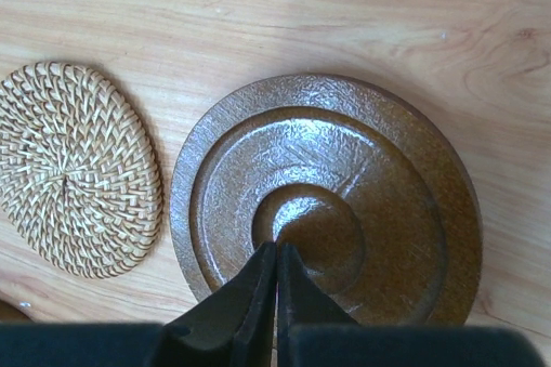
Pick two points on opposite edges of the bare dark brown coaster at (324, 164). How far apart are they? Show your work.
Actual size ~ 10.1 cm
Edge pixels: (175, 174), (479, 218)
Apparent size = sqrt((479 - 175)**2 + (218 - 174)**2) = 307 px
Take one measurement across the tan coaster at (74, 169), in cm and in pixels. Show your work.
Actual size ~ 9.6 cm
Edge pixels: (25, 66), (122, 272)
Apparent size = sqrt((122 - 25)**2 + (272 - 66)**2) = 228 px
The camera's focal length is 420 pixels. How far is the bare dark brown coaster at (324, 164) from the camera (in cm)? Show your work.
Distance from the camera = focal length * actual size / apparent size = 420 * 10.1 / 307 = 13.8 cm
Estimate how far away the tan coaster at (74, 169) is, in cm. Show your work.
Distance from the camera = focal length * actual size / apparent size = 420 * 9.6 / 228 = 17.7 cm
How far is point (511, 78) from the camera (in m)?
0.113
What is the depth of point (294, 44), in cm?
13.3
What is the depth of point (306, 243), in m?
0.140
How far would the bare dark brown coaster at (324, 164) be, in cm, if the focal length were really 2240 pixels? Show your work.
Distance from the camera = focal length * actual size / apparent size = 2240 * 10.1 / 307 = 73.7 cm
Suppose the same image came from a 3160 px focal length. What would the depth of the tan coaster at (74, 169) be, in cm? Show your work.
Distance from the camera = focal length * actual size / apparent size = 3160 * 9.6 / 228 = 133.1 cm
